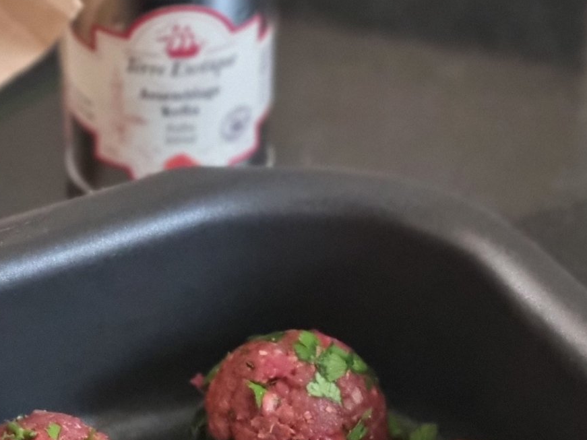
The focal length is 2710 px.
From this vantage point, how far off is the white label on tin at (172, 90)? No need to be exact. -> 65 centimeters or so.
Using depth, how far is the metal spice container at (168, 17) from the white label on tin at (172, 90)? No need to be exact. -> About 2 centimeters apart.
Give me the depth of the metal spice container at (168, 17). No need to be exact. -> About 64 centimeters.
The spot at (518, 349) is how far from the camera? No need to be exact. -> Approximately 60 centimeters.
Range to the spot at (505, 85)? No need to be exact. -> 77 centimeters.
